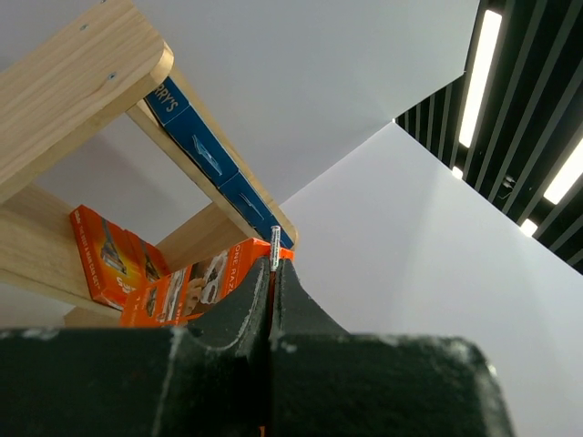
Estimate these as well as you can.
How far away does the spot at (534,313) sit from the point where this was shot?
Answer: Around 78.1cm.
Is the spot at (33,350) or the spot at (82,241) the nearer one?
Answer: The spot at (33,350) is closer.
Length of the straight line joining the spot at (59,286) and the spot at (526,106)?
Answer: Somewhere around 253.3cm.
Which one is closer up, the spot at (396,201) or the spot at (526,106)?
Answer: The spot at (396,201), I think.
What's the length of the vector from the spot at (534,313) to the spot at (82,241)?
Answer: About 89.6cm, straight-line.
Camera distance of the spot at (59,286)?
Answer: Depth: 41.0cm.
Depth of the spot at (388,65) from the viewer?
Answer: Roughly 89.9cm from the viewpoint.
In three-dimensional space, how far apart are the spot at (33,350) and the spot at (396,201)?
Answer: Looks like 99.5cm.
